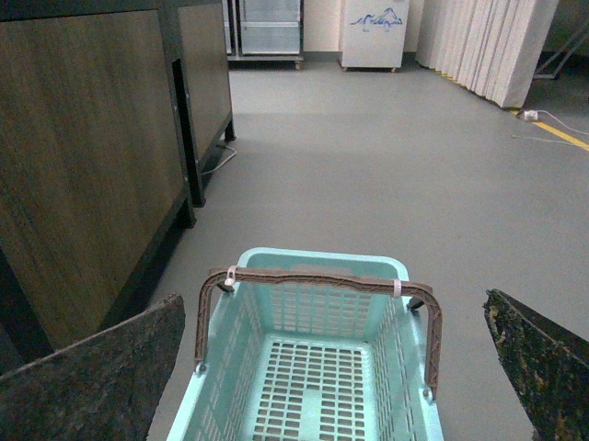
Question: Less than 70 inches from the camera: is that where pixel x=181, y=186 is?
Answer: Yes

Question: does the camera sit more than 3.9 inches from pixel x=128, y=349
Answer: No

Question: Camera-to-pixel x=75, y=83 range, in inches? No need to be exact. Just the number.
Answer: 21

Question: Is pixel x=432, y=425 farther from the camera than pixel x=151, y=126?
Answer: No

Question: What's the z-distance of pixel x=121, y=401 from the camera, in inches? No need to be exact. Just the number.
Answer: 3

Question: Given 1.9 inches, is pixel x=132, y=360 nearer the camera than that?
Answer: No

